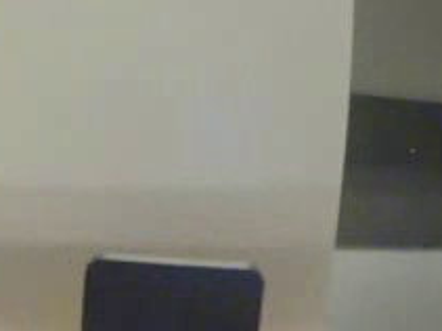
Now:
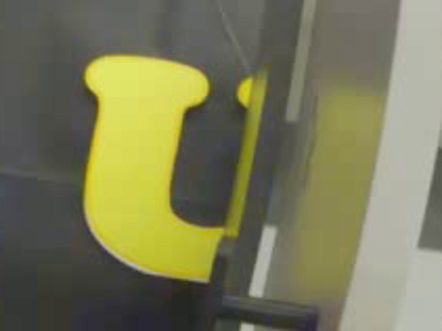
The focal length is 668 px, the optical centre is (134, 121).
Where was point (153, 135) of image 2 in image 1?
out of view
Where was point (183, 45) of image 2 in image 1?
out of view
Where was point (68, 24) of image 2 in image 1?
out of view
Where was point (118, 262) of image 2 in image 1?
out of view
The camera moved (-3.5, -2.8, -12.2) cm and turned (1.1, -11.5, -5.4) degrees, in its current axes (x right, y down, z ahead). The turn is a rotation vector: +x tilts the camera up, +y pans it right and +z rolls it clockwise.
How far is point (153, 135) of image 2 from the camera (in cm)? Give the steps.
Same point in image 1: out of view, so can't triangulate
Depth by eye ≈ 84.9 cm
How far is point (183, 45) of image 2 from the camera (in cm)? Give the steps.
Same point in image 1: out of view, so can't triangulate
Depth by eye ≈ 85.9 cm
